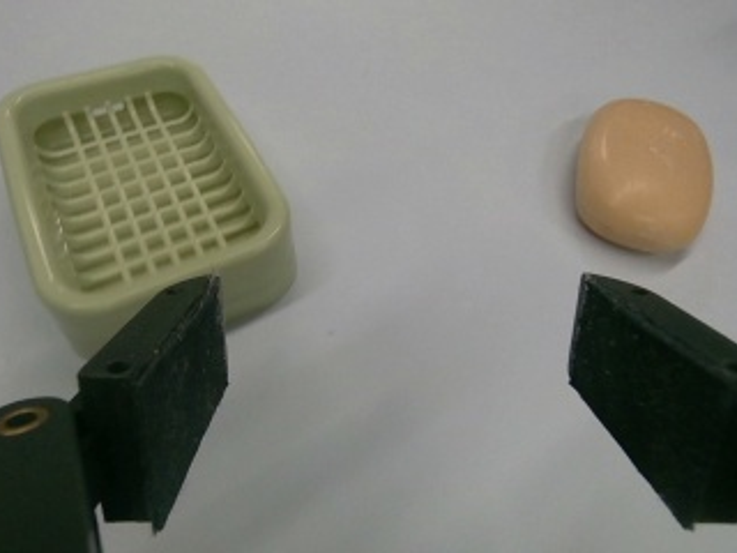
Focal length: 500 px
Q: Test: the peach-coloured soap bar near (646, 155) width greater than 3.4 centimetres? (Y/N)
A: Y.
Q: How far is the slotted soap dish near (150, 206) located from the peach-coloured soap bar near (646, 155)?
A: Roughly 20.6 centimetres.
